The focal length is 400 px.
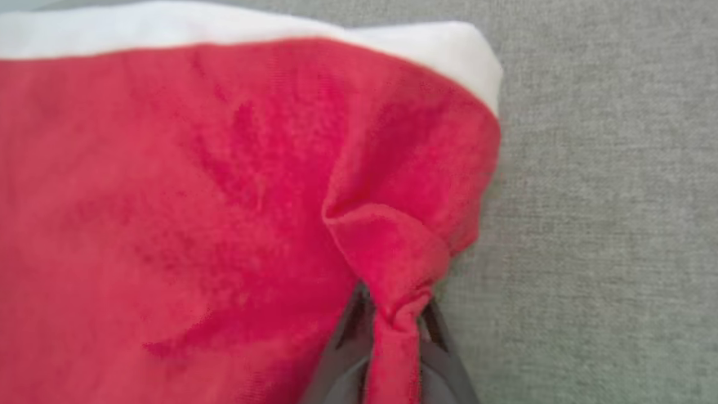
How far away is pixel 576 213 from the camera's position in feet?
0.349

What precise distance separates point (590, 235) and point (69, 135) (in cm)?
18.4

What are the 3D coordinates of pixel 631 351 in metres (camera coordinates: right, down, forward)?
(0.066, 0.036, 0.088)

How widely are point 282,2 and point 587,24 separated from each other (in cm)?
14.1

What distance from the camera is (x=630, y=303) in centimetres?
9.2

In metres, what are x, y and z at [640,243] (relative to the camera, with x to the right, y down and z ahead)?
(0.072, 0.010, 0.096)

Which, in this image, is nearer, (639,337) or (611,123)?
(639,337)

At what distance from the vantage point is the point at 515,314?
0.104 metres

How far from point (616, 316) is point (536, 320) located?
1.9 cm

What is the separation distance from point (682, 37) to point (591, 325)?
8.7 centimetres

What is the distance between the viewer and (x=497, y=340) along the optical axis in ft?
0.338

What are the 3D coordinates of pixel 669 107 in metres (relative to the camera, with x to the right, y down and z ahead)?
(0.084, -0.026, 0.106)

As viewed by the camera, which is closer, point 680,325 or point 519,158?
point 680,325

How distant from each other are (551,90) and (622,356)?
8.0 cm

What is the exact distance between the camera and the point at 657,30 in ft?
0.383

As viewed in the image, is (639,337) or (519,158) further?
(519,158)

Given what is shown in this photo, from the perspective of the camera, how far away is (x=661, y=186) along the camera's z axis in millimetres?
99

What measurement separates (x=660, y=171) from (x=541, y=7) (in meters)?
0.070

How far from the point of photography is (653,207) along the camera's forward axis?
0.322 feet

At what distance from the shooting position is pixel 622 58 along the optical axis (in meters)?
0.118

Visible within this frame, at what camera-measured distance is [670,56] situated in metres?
0.112
